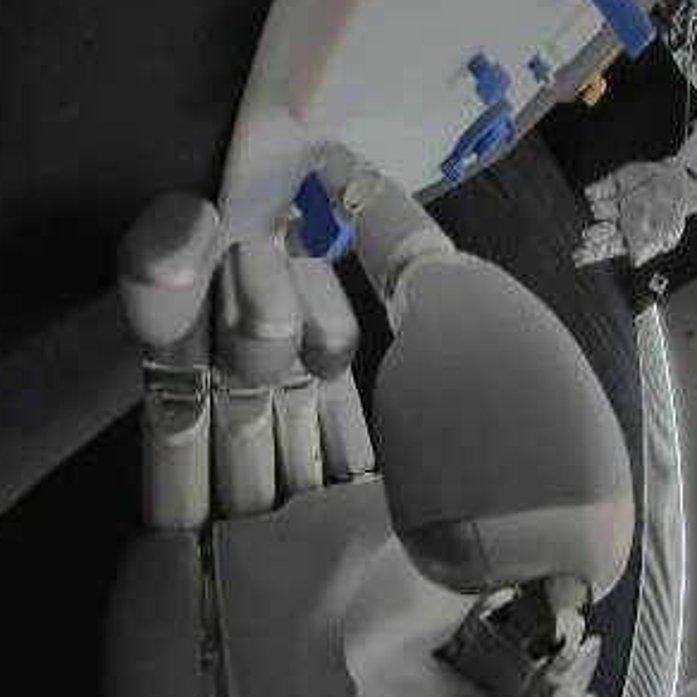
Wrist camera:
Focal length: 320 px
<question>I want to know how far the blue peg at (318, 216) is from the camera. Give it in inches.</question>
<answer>Depth: 4.8 in.</answer>
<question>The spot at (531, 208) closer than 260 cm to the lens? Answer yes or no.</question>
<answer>yes</answer>
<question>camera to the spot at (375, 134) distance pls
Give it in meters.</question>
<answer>Roughly 0.132 m from the viewpoint.</answer>
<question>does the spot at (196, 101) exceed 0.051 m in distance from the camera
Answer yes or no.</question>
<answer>yes</answer>
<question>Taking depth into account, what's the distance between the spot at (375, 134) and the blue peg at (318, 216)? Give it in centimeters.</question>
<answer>Somewhere around 4.4 cm.</answer>
